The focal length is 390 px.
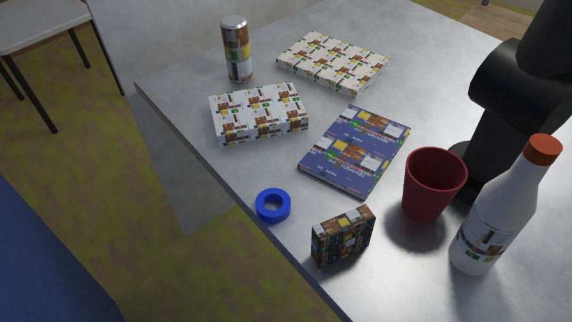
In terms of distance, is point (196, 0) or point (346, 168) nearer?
point (346, 168)

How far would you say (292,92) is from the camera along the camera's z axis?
2.531ft

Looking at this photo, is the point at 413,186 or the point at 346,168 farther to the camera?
the point at 346,168

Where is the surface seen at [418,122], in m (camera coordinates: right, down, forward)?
(0.256, -0.073, 0.746)

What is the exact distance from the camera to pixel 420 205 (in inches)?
21.94

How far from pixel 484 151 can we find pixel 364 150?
0.19 meters

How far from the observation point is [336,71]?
829mm

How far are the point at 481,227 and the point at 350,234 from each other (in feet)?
0.52

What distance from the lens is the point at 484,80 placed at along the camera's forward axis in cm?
50.5

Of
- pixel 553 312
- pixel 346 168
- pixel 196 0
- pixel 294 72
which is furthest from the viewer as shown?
pixel 196 0

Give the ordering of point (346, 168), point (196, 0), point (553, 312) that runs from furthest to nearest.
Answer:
point (196, 0) > point (346, 168) > point (553, 312)

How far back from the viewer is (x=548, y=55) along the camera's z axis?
447 millimetres

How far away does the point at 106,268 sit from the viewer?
54.34 inches

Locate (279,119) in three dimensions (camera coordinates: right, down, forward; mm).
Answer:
(-11, -78, 719)

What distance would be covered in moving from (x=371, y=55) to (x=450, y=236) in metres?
0.46

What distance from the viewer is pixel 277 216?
0.59 meters

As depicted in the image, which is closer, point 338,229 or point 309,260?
point 338,229

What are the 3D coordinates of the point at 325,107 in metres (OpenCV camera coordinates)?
(0.080, -0.109, 0.784)

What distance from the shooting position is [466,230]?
1.636 feet

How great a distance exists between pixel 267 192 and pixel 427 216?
0.25m

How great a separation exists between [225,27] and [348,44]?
0.994 ft

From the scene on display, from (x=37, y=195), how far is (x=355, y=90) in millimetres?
1461

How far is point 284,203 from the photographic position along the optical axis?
604mm
